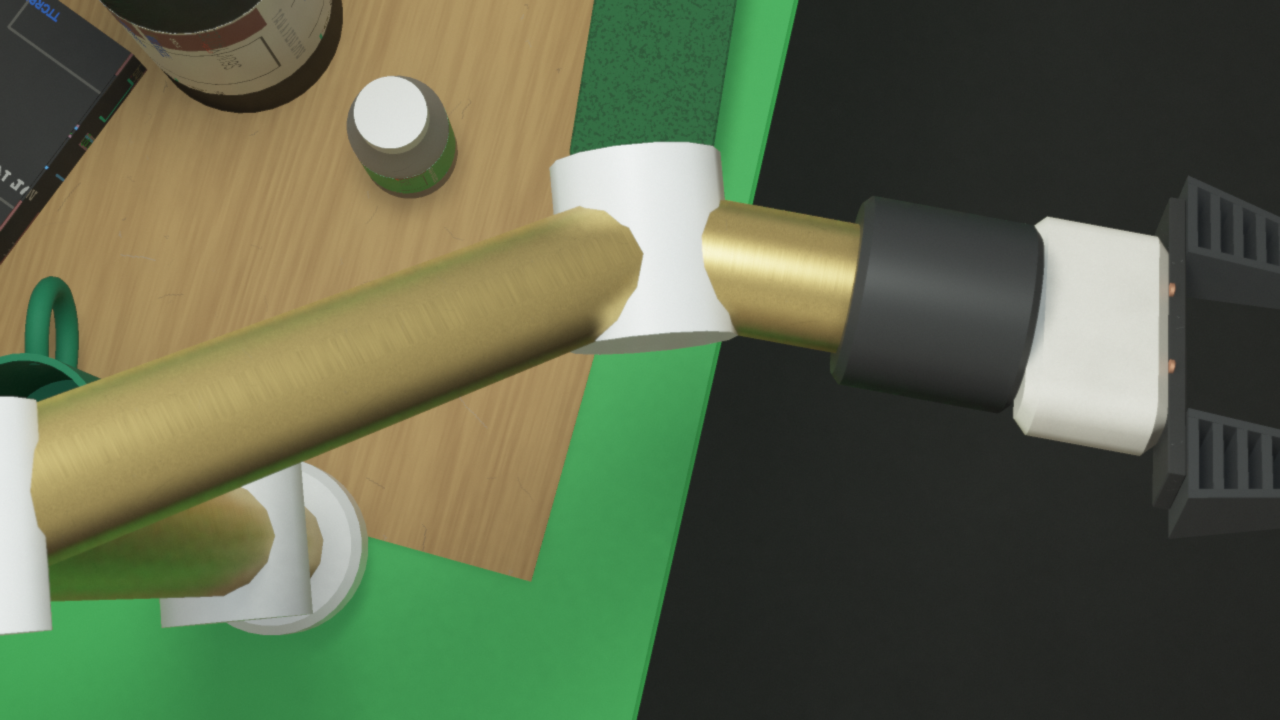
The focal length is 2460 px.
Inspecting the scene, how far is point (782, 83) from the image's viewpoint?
74.63 inches

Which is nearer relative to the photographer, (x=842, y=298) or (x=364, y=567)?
(x=842, y=298)

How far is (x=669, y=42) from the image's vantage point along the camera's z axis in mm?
1068

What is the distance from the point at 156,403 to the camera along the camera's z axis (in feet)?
2.27

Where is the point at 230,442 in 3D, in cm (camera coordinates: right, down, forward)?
(-11.7, 2.4, 70.5)

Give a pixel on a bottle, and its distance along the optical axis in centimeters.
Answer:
(402, 136), 101.2 centimeters

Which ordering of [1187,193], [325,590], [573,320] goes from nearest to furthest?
[573,320], [1187,193], [325,590]

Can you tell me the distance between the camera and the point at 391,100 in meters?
1.01

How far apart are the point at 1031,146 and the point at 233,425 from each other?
127.0 centimetres

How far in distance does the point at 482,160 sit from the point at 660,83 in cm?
9.2

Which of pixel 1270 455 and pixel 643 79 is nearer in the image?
pixel 1270 455

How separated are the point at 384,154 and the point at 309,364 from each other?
1.034ft

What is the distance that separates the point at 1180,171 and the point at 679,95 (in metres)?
0.92

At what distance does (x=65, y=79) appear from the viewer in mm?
1072

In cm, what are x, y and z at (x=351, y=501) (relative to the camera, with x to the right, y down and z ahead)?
(-12.4, 6.1, 106.2)

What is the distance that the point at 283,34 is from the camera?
3.305 feet

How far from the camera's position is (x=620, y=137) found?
106.4 cm

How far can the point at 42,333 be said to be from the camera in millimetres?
1013
